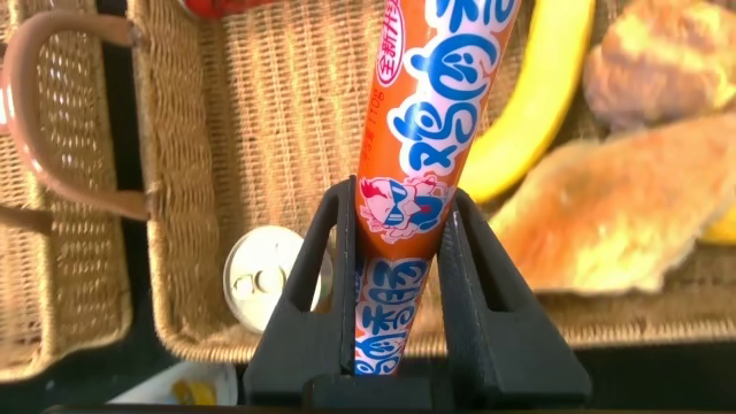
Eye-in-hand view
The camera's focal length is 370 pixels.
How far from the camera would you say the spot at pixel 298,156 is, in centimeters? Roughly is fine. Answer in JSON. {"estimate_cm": 28}
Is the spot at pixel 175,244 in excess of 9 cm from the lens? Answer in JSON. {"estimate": true}
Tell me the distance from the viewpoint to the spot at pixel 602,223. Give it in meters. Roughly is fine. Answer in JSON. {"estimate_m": 0.18}
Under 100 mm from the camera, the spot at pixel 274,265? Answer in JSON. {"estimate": false}
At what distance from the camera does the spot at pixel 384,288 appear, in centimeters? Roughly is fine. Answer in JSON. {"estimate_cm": 11}
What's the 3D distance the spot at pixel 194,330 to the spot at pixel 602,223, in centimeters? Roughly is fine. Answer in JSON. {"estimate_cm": 24}
